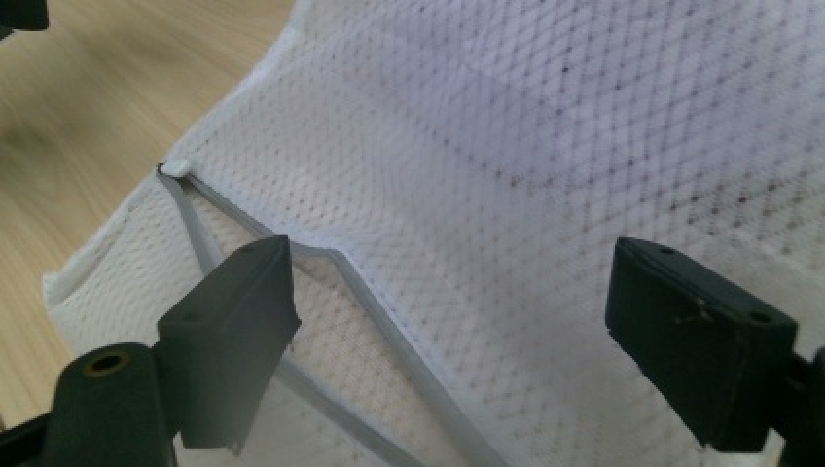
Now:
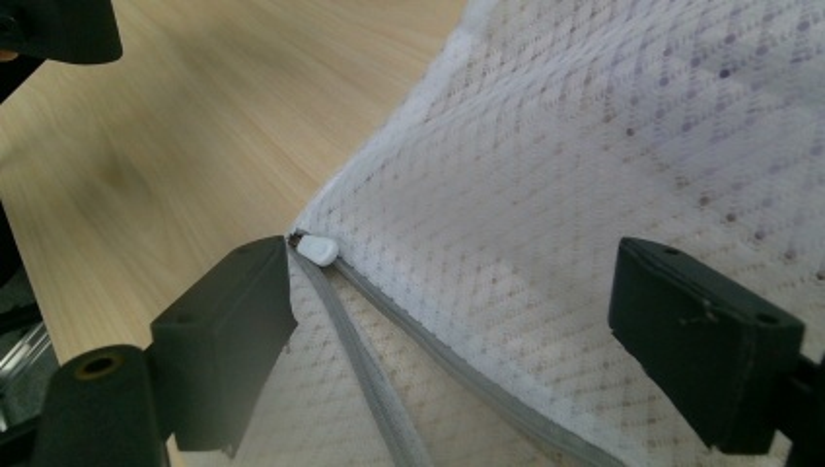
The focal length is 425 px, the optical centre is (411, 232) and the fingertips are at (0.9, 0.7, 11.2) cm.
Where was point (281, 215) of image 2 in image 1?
[155, 156]
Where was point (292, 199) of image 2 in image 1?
[164, 144]
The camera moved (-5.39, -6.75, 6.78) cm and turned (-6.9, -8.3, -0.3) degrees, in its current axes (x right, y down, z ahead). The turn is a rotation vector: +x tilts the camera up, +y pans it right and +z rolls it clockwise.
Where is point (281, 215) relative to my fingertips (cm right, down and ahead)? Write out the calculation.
Same point in image 1: (155, 156)
Lens distortion: small
Corrected for the turn = (155, 156) rotated by (6.9, 8.3, 0.3) degrees = (227, 108)
Shift in y = 108 − 215 = -107 px
Pixels from centre = 108 − 232 = -124 px
Depth = (focal length × move down − pixels from centre × move ahead) ÷ shift = (425 × (-6.75) − (-124) × 6.78) ÷ (-107) = (-2868.75 − (-840.72)) ÷ (-107) = -2028.03 ÷ (-107) = 19.0 cm
Right of the camera = (x − centre x) × depth ÷ focal length = (281 − 411) × 19.0 ÷ 425 = -5.8 cm
Down from the camera = (y − centre y) × depth ÷ focal length = (215 − 232) × 19.0 ÷ 425 = -0.8 cm
Offset = (right, down, depth) − fingertips = (-5.8, -0.8, 19.0) − (0.9, 0.7, 11.2) = (-6.7, -1.5, 7.8) cm
Would closing now pinch that exact spot? no
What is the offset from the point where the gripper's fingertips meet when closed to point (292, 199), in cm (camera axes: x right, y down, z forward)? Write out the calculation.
Same point in image 1: (164, 144)
Lens distortion: small
Corrected for the turn = (164, 144) rotated by (6.9, 8.3, 0.3) degrees = (235, 96)
Shift in y = 96 − 199 = -103 px
Pixels from centre = 96 − 232 = -136 px
Depth = (focal length × move down − pixels from centre × move ahead) ÷ shift = (425 × (-6.75) − (-136) × 6.78) ÷ (-103) = (-2868.75 − (-922.08)) ÷ (-103) = -1946.67 ÷ (-103) = 18.9 cm
Right of the camera = (x − centre x) × depth ÷ focal length = (292 − 411) × 18.9 ÷ 425 = -5.3 cm
Down from the camera = (y − centre y) × depth ÷ focal length = (199 − 232) × 18.9 ÷ 425 = -1.5 cm
Offset = (right, down, depth) − fingertips = (-5.3, -1.5, 18.9) − (0.9, 0.7, 11.2) = (-6.2, -2.2, 7.7) cm
Would closing now pinch that exact spot? no
